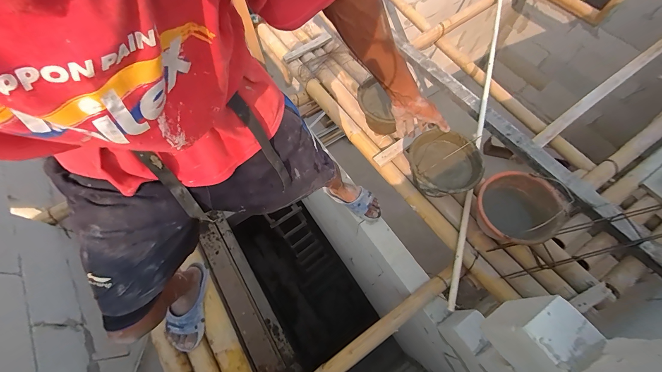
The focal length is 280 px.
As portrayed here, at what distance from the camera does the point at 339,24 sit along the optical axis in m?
0.417

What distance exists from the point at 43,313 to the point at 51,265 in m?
0.201

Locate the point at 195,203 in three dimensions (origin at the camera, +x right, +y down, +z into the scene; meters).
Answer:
(-0.246, 0.031, 0.510)

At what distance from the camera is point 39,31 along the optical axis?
15.8 centimetres

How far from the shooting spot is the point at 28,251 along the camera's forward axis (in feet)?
3.217

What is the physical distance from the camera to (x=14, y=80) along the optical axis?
0.163 m

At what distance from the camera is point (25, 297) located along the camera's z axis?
885 millimetres

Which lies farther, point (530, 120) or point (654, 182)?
point (530, 120)

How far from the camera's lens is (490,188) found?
3.342 ft

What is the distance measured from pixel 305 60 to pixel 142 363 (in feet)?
5.019

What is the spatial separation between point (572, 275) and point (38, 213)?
1958mm

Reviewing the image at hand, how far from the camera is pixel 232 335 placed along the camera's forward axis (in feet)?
3.032

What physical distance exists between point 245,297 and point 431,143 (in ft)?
6.670

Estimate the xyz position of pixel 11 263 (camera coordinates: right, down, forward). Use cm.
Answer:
(-103.0, 25.2, 90.4)

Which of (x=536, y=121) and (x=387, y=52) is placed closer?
(x=387, y=52)

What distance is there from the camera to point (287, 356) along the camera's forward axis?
2.128 m

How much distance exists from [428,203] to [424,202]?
0.050 ft

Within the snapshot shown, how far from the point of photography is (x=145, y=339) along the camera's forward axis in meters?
1.233

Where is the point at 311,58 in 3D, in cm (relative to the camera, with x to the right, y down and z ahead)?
(-9.5, -63.1, 138.9)

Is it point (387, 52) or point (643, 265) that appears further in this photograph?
point (643, 265)

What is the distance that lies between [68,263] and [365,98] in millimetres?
1376

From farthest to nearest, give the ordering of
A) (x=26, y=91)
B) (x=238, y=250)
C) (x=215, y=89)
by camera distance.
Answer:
(x=238, y=250) > (x=215, y=89) > (x=26, y=91)

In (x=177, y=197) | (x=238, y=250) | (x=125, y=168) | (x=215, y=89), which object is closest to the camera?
(x=215, y=89)
